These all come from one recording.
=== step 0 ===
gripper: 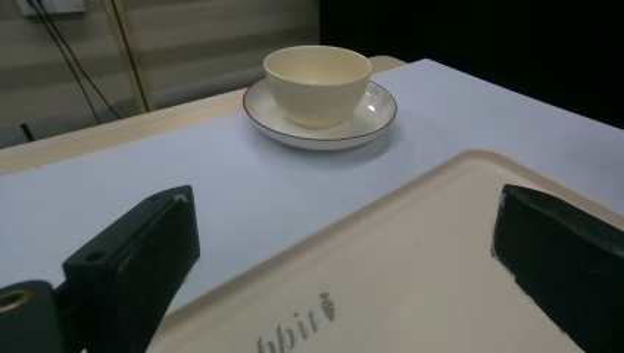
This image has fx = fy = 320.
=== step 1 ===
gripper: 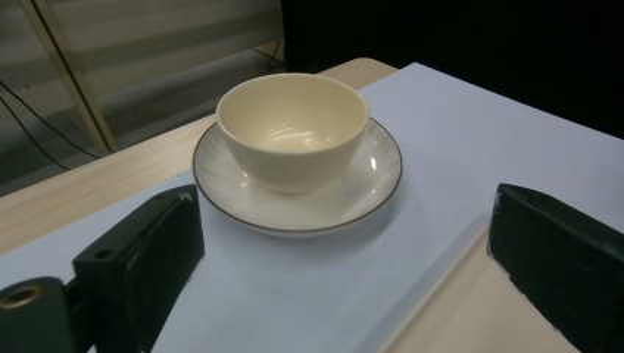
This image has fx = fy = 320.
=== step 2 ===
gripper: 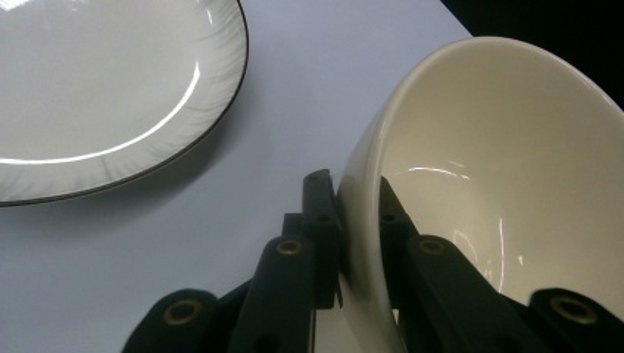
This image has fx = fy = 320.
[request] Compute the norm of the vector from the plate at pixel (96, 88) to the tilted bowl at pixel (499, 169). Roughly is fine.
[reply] Measured in 3D, the distance from the plate at pixel (96, 88) to the tilted bowl at pixel (499, 169) is 187 mm.
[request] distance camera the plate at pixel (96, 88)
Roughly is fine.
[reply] The range from the camera to the plate at pixel (96, 88) is 153 mm.
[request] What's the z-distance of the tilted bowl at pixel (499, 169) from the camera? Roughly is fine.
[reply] In this image, the depth of the tilted bowl at pixel (499, 169) is roughly 131 mm.
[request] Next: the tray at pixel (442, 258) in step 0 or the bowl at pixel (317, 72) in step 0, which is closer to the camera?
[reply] Between the tray at pixel (442, 258) in step 0 and the bowl at pixel (317, 72) in step 0, the lens is nearest to the tray.
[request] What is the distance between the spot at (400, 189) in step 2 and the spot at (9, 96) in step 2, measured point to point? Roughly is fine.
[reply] The distance separating the spot at (400, 189) in step 2 and the spot at (9, 96) in step 2 is roughly 174 mm.
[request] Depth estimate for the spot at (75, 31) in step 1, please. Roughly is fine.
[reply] The spot at (75, 31) in step 1 appears at a camera distance of 1045 mm.
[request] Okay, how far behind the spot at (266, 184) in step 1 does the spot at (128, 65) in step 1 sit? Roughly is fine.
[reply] The front-to-back separation from the spot at (266, 184) in step 1 back to the spot at (128, 65) in step 1 is 952 mm.
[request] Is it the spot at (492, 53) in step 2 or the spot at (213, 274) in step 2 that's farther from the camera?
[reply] Measured from the camera, the farther of the spot at (492, 53) in step 2 and the spot at (213, 274) in step 2 is the spot at (213, 274) in step 2.
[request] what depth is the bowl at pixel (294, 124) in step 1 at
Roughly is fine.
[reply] The image puts the bowl at pixel (294, 124) in step 1 at a depth of 324 mm.
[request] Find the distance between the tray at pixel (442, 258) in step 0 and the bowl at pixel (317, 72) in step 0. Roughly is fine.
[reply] The 3D distance between the tray at pixel (442, 258) in step 0 and the bowl at pixel (317, 72) in step 0 comes to 272 mm.
